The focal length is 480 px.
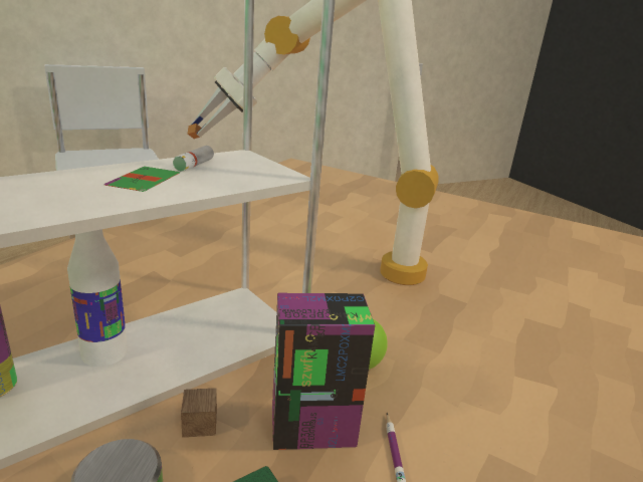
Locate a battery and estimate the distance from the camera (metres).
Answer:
(193,158), 0.646 metres

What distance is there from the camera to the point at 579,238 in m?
1.253

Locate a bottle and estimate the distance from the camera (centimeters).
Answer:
[96,300], 61.3 centimeters

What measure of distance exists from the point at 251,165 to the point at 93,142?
2275mm

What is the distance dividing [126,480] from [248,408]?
178 millimetres

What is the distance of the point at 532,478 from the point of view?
1.836 feet

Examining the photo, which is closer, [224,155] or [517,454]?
[517,454]

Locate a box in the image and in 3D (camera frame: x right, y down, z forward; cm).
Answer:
[320, 370], at (-0.1, 14.0, 52.4)

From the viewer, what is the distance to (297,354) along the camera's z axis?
51.2 cm

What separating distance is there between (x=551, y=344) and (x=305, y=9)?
73.7 centimetres

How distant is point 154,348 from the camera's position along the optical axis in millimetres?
696

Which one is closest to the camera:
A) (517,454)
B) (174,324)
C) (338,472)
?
(338,472)

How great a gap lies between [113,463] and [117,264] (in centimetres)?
24.3

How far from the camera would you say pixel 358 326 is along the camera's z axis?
506 millimetres

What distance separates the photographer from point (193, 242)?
105.3 centimetres

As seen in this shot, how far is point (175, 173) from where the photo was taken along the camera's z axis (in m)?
0.629

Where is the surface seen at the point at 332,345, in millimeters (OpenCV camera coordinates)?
(11, 111, 512)

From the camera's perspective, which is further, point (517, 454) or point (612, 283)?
point (612, 283)

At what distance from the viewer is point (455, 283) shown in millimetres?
976

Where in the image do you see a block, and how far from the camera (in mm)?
(199,412), 561 mm

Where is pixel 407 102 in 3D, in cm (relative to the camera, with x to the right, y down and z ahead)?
(14.8, -23.8, 83.6)
